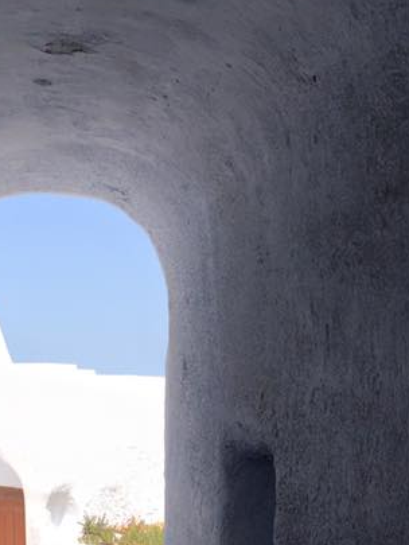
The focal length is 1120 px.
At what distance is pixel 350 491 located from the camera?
260 cm

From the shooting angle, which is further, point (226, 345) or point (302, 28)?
point (226, 345)

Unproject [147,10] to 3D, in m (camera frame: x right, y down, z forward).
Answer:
(-0.17, -0.74, 3.31)

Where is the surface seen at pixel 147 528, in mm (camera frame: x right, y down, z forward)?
(-756, 3441, 14811)

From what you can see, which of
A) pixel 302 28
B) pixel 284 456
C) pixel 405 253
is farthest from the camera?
pixel 284 456

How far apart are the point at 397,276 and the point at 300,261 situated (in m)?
0.83

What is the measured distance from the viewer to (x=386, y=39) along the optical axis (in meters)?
2.38

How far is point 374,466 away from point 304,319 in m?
0.73

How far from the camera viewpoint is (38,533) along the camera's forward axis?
17639 mm

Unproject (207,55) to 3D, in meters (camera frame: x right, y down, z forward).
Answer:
(0.01, -0.63, 3.44)

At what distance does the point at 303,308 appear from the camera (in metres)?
3.12

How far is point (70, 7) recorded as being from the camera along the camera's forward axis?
342cm

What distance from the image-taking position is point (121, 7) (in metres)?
3.35

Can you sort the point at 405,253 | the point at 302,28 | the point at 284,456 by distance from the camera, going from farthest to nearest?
the point at 284,456 > the point at 302,28 > the point at 405,253

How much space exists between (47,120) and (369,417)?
9.64 feet

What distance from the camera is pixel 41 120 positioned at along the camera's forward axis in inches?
197

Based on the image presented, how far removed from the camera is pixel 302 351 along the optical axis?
3112 mm

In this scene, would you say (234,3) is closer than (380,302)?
No

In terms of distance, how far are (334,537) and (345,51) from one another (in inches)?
44.7

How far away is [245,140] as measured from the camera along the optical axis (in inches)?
145

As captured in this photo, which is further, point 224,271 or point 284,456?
point 224,271

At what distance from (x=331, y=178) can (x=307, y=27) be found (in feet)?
1.19

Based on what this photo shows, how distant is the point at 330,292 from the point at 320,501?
53 cm
